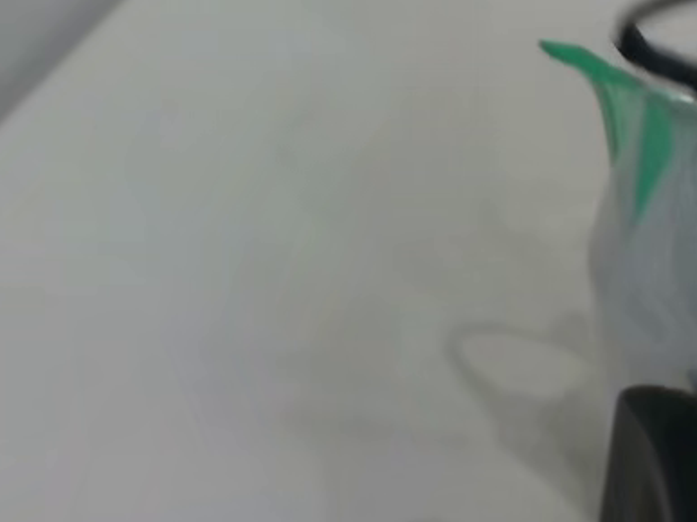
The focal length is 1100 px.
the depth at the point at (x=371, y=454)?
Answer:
0.380 m
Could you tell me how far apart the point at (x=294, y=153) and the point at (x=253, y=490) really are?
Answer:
0.179 m
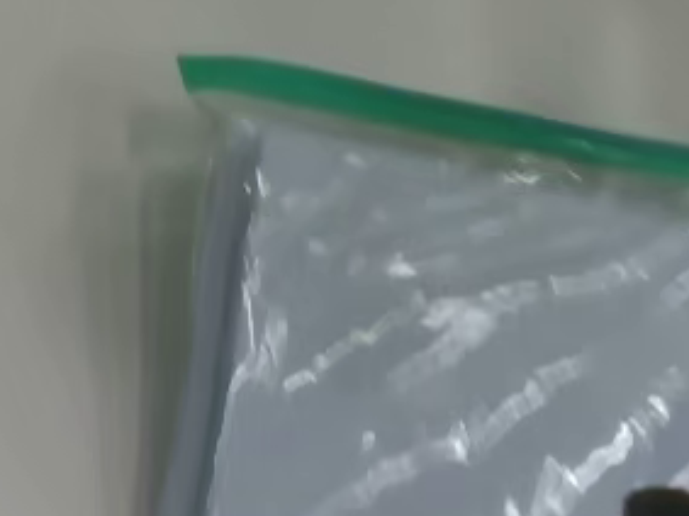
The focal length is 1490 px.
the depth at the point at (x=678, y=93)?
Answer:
0.357 m
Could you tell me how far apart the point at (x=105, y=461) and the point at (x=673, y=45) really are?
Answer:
0.170 m
